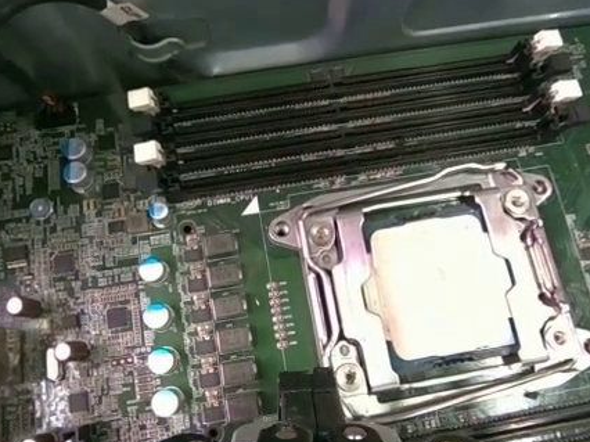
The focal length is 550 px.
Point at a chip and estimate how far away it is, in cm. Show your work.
Pixel: (222, 243)
Edge pixels: (202, 247), (236, 242)
Size in the image = sqrt((236 - 202)**2 + (247 - 242)**2) = 34 px
Actual size ~ 1.1 cm
Distance = focal length * actual size / size in the image = 550 * 1.1 / 34 = 17.8 cm
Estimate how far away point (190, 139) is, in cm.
19.6
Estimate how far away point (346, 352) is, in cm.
17.6
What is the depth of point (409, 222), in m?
0.186
